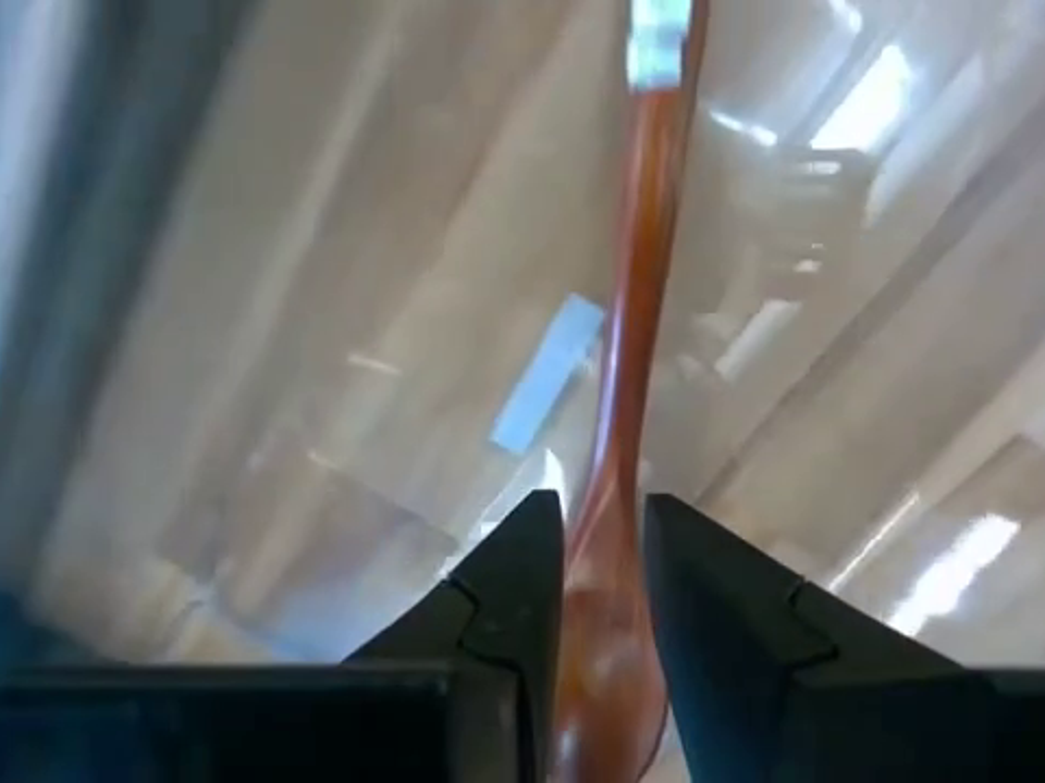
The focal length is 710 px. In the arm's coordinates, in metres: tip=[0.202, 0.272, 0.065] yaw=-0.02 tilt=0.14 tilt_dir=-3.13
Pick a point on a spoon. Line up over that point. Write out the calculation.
Spoon: at (647, 327)
Going straight down, the gripper lands at: (619, 382)
Gap right in the picture ≈ 0.007 m
Gap up in the picture ≈ 0.013 m
Picture right, in the arm's axes = (cos(yaw), sin(yaw)) = (cos(-0.02), sin(-0.02)) = (1.000, -0.020)
Picture up, in the arm's axes = (-sin(yaw), cos(yaw)) = (0.020, 1.000)
Move = gap right × picture right + gap up × picture up = 0.007 × (1.000, -0.020) + 0.013 × (0.020, 1.000) = (0.007, 0.013) m
New position = tip + move = (0.202, 0.272) + (0.007, 0.013) = (0.209, 0.285) m
Length of the move = √(0.007² + 0.013²) = 0.015 m
Lined up before moving (within 0.02 m)? 0.015 < 0.02, so yes
